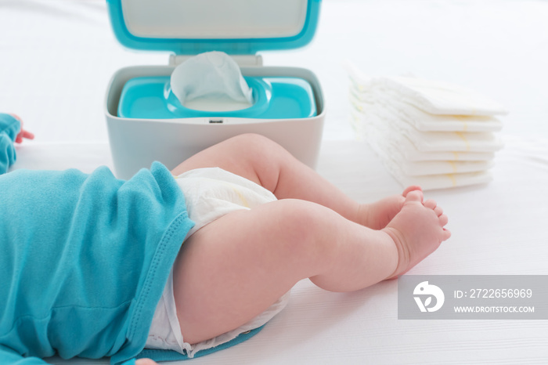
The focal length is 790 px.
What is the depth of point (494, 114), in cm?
92.0
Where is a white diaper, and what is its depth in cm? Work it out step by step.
Pixel: (204, 211)
Edge pixels: (184, 352), (226, 172)
Size in pixels = √((226 - 184)² + (352 - 172)²) = 185 px
Real size ≈ 17.0 cm
Distance = focal length · real size / size in pixels = 790 · 17.0 / 185 = 72.6 cm
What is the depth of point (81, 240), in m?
0.66
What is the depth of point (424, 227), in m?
0.77
